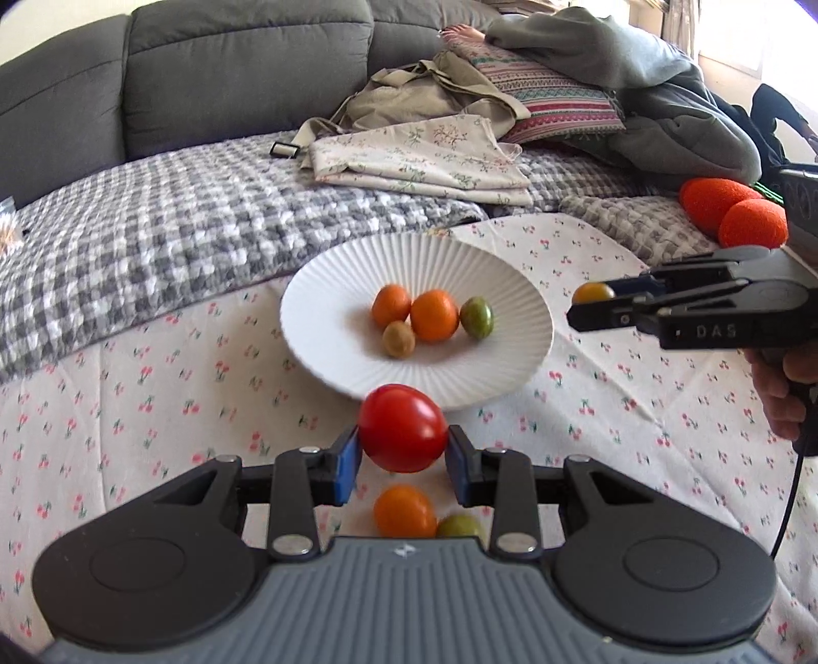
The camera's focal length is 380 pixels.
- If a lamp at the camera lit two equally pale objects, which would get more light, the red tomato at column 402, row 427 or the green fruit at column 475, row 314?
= the red tomato
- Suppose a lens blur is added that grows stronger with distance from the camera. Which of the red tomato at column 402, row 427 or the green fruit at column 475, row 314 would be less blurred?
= the red tomato
